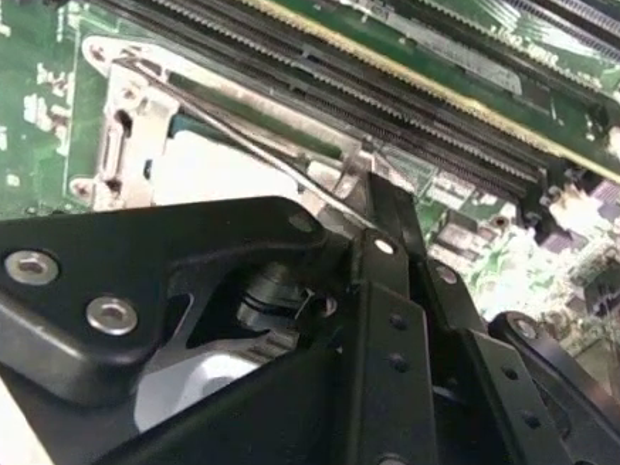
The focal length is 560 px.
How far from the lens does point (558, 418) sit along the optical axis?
0.10 meters

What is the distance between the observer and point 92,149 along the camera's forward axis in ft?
0.62

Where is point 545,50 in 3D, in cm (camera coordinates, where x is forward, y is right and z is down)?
(13.3, 5.7, -4.4)

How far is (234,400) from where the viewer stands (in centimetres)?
7.3

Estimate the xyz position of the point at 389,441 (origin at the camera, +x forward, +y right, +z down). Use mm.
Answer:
(67, 10, 25)

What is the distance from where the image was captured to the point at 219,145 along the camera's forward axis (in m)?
0.16

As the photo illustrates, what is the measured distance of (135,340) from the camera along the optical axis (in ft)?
0.23

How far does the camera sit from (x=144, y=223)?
9.0 centimetres

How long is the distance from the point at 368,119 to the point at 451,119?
0.02 meters

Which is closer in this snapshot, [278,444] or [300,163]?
[278,444]

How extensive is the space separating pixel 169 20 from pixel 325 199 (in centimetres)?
6.2

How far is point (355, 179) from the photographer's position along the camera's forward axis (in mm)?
164

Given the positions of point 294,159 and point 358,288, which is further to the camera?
point 294,159

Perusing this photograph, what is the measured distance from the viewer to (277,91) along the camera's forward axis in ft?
0.51

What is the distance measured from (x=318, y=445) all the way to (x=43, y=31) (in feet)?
0.48

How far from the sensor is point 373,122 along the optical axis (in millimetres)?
152

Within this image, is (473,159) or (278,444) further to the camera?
(473,159)

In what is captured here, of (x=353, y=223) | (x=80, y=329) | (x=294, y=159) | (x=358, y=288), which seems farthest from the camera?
(x=294, y=159)

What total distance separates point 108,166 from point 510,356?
13.8cm

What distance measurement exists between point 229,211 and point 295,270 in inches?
0.70

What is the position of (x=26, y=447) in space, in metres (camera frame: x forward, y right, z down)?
(0.067, -0.033, 0.025)

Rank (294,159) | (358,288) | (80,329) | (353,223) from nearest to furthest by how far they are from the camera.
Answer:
(80,329)
(358,288)
(353,223)
(294,159)
